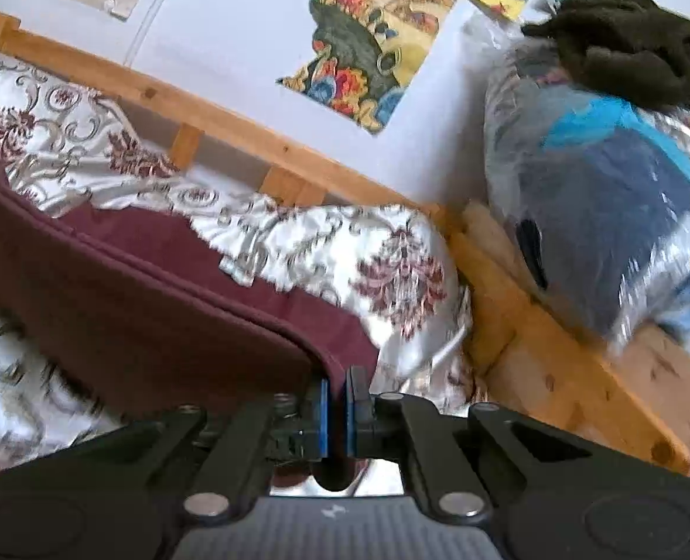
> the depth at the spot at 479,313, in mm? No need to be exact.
648 mm
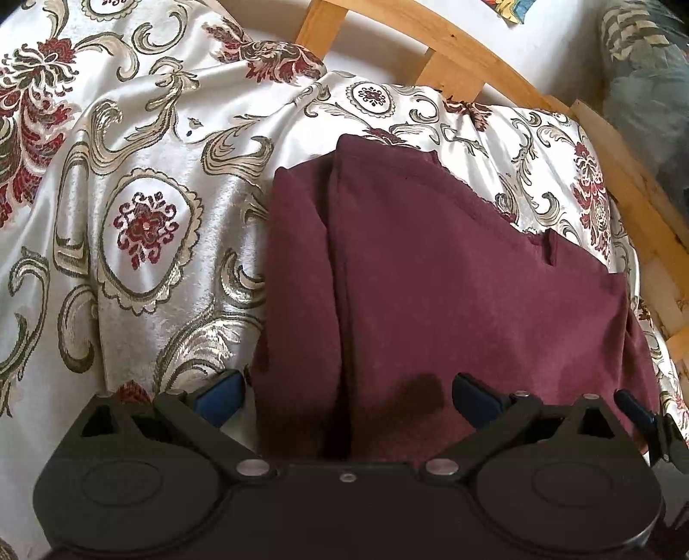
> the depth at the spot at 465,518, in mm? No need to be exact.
43 mm
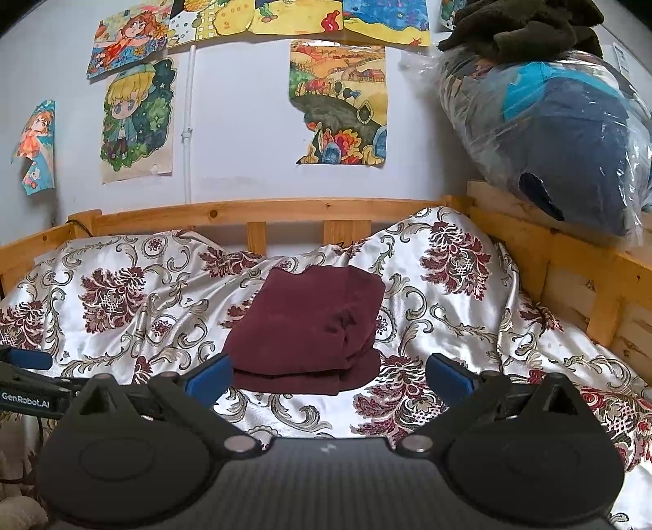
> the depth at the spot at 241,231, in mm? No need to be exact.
715 mm
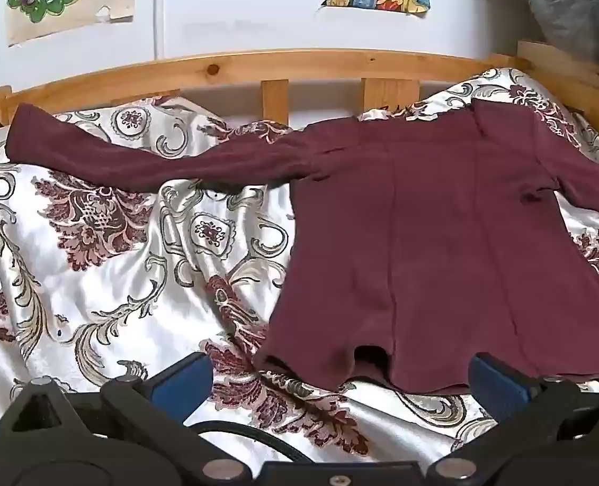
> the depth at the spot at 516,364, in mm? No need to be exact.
263 mm
